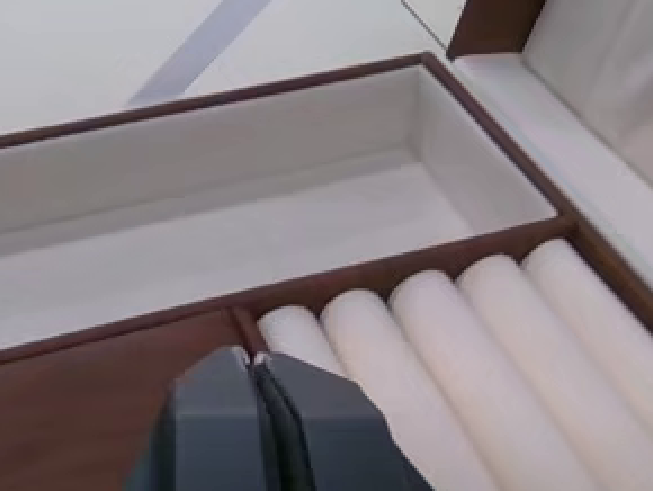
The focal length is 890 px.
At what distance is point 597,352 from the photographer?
0.529 feet

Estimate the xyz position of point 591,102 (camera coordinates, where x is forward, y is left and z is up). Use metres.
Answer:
(0.213, -0.059, 0.032)

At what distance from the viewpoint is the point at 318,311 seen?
165 millimetres

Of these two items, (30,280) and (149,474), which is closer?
(149,474)

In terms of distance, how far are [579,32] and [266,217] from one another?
0.084m

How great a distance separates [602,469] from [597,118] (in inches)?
3.74

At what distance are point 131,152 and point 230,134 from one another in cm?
2.4

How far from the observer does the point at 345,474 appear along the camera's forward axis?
7.0 cm

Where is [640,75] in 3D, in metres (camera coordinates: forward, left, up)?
(0.200, -0.065, 0.035)

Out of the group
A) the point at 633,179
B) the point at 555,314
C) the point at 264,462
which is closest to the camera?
the point at 264,462

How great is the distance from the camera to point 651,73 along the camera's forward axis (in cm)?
19.8

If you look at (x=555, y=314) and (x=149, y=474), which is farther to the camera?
(x=555, y=314)

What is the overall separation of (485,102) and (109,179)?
8.9 cm

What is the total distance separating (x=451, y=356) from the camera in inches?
6.15

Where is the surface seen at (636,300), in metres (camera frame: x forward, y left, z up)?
(0.170, -0.055, -0.010)

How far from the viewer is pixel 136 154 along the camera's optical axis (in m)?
0.203

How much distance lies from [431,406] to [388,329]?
1.8 centimetres

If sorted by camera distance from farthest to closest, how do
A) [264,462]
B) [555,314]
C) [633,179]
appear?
1. [633,179]
2. [555,314]
3. [264,462]

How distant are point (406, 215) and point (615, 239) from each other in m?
0.064

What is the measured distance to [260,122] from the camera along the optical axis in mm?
212

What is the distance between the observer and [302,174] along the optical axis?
0.226m

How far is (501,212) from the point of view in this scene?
0.681ft

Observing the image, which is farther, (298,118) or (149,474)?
(298,118)
